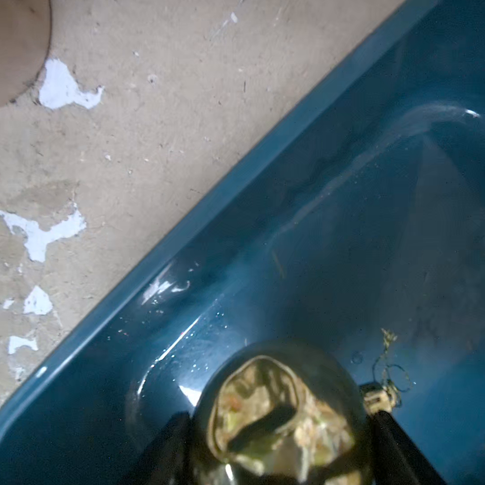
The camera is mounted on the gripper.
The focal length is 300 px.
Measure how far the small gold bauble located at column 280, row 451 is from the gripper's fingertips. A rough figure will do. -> 0.02 metres.
